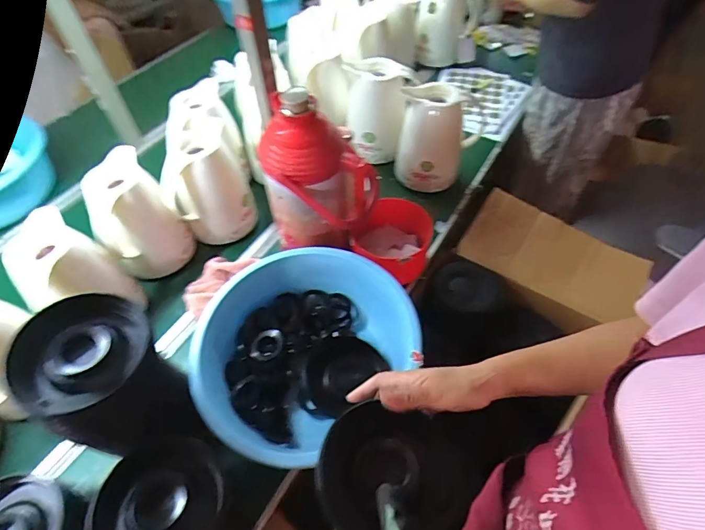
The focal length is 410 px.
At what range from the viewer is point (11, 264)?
682 millimetres

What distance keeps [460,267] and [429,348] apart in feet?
0.706

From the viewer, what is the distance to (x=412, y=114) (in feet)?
3.457

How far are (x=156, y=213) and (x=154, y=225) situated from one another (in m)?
0.027

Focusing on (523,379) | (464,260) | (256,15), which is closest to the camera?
(523,379)

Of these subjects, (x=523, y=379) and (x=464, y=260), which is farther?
(x=464, y=260)

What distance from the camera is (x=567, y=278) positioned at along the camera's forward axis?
972 millimetres

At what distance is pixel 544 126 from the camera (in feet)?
3.949

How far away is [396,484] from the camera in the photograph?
444 millimetres

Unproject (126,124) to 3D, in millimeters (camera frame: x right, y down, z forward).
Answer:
(-657, -409, 1183)

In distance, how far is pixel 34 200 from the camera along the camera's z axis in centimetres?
115.0

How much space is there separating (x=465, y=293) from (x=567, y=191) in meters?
0.683

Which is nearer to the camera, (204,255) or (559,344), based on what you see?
(559,344)

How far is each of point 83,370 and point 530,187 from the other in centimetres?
126.6

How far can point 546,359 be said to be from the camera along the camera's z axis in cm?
45.1

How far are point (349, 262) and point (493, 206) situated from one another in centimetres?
44.6

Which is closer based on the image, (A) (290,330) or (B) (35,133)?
(A) (290,330)

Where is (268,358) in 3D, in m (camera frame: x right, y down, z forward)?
(-0.154, 0.171, 0.744)

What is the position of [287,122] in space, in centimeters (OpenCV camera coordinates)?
(-10.6, -23.3, 66.6)

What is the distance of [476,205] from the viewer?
1.031 meters

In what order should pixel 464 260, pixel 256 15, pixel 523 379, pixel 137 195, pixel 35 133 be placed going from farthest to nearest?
pixel 35 133, pixel 464 260, pixel 137 195, pixel 256 15, pixel 523 379

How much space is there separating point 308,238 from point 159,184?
348mm

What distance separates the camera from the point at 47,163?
116.5 cm
